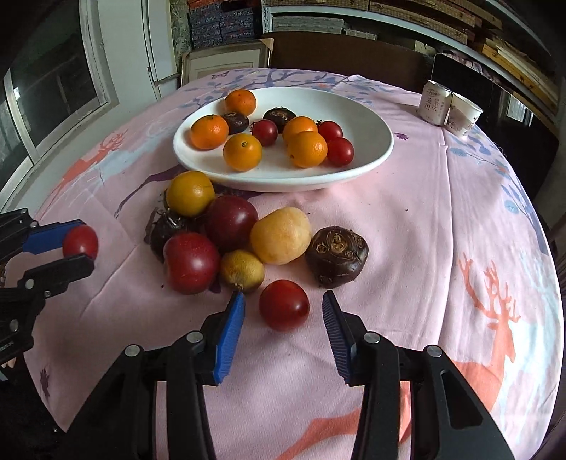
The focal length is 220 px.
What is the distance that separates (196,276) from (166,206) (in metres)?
0.099

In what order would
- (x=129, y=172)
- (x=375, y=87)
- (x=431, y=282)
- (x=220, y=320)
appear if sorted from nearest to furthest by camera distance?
1. (x=220, y=320)
2. (x=431, y=282)
3. (x=129, y=172)
4. (x=375, y=87)

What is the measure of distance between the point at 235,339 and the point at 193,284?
0.046 metres

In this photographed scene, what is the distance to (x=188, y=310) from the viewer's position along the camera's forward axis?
5.24 inches

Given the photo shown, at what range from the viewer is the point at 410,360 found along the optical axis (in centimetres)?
6.5

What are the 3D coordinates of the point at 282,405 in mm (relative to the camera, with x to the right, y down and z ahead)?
(-1, 93, 98)

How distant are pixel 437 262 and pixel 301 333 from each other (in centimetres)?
12.5

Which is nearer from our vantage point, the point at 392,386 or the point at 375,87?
the point at 392,386

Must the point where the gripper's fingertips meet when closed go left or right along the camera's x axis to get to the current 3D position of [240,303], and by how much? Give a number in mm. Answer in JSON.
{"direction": "left", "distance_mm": 24}

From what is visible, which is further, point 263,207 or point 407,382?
point 263,207

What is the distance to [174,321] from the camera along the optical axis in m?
0.128

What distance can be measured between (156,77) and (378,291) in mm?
1641

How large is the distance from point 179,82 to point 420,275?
5.754ft

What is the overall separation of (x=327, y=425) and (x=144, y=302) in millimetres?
150

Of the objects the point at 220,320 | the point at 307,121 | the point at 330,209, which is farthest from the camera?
the point at 307,121

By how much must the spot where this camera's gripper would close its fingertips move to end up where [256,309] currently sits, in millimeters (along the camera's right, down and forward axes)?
(-19, 7, 4)

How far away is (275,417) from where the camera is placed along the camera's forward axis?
0.093 metres

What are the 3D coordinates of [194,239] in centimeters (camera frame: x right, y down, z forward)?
(-5.6, -0.1, 12.7)

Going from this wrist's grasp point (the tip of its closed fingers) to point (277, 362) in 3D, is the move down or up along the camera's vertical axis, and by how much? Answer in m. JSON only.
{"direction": "down", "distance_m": 0.034}

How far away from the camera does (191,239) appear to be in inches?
4.95

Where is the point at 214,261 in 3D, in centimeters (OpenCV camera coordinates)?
(-4.4, 1.3, 13.1)

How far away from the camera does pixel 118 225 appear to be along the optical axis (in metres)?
0.180

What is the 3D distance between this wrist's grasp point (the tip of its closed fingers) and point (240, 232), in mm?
54

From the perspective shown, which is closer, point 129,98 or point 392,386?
point 392,386

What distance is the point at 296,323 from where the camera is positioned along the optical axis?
4.56 inches

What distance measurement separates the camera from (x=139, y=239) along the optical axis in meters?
0.169

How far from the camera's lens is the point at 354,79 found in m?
0.451
